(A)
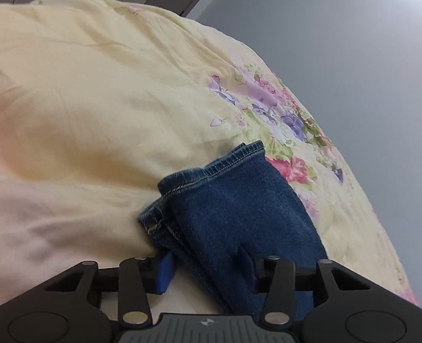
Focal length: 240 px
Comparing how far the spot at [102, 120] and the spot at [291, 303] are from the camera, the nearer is the spot at [291, 303].
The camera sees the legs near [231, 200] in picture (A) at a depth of 0.17 meters.
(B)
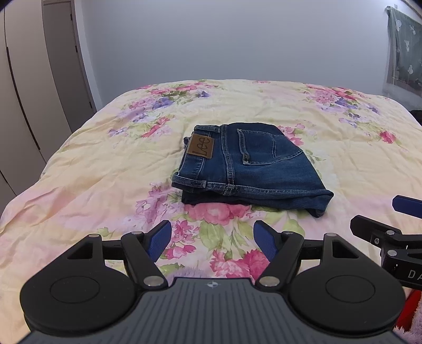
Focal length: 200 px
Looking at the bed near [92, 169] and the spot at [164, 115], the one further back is the spot at [164, 115].
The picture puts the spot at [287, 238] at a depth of 0.09 meters.
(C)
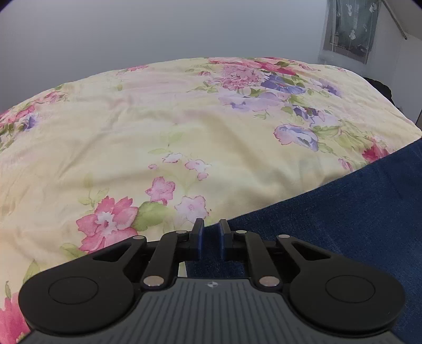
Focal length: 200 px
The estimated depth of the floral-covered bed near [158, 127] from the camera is 0.28 meters.
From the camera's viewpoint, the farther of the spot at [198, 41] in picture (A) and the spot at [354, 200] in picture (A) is the spot at [354, 200] in picture (A).
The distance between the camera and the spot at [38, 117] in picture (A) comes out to 0.10 meters.
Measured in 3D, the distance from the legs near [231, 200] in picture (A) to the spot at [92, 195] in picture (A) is 0.10 meters.
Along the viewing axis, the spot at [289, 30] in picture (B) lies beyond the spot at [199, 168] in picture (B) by 1.07 meters.
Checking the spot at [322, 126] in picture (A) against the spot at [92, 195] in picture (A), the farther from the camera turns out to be the spot at [322, 126] in picture (A).
